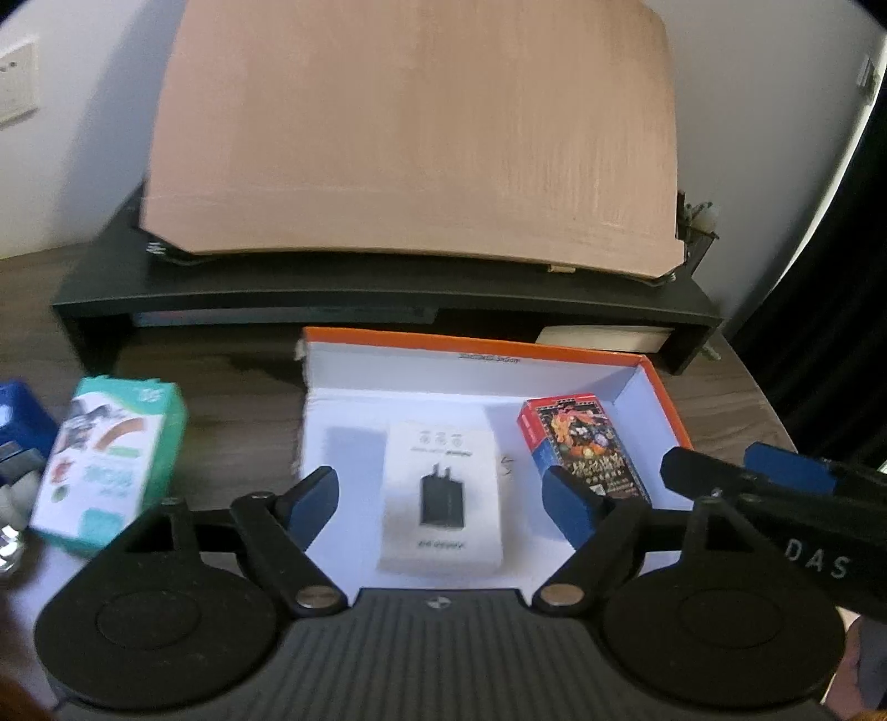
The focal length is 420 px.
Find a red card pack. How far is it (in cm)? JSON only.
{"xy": [582, 444], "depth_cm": 24.0}
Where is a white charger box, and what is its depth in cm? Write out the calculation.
Pixel: (441, 494)
Opposite edges: (382, 497), (499, 504)
Apparent size = √((499 − 382)² + (504 − 497)²) = 117 px
Physical size ≈ 5.7 cm
Distance = focal length × physical size ÷ apparent size = 420 × 5.7 ÷ 117 = 20.5 cm
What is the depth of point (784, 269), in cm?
60.2
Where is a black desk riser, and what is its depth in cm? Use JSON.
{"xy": [388, 300], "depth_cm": 21.7}
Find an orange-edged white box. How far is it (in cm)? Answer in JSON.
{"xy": [660, 389], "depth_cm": 25.3}
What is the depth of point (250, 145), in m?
0.191
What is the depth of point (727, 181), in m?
0.439
